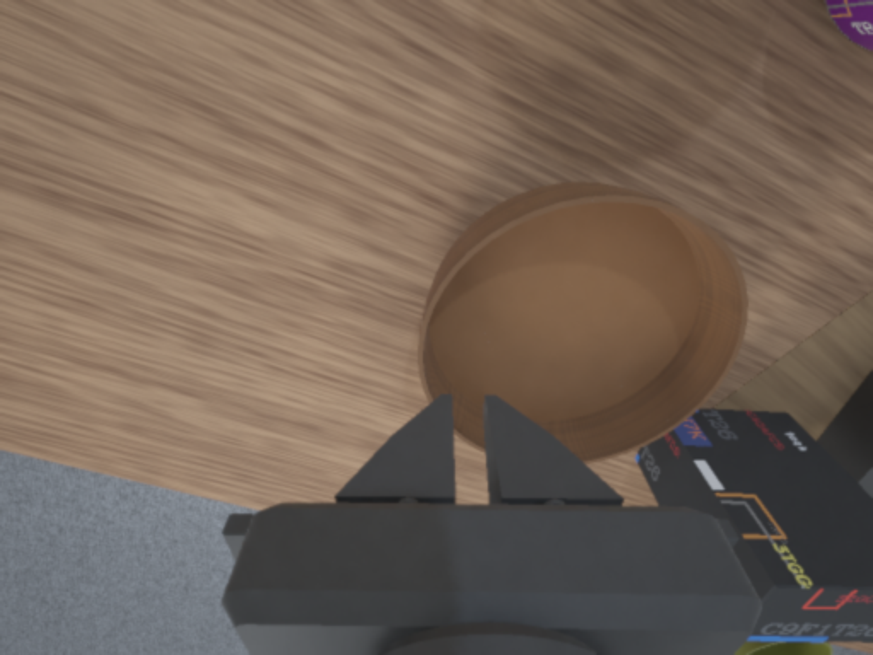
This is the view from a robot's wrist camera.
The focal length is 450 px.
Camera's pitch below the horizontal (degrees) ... 58
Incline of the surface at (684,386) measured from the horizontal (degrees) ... 84
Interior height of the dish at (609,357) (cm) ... 3
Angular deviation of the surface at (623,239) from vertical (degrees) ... 90
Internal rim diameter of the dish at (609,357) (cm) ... 13
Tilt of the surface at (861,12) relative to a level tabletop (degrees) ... 90
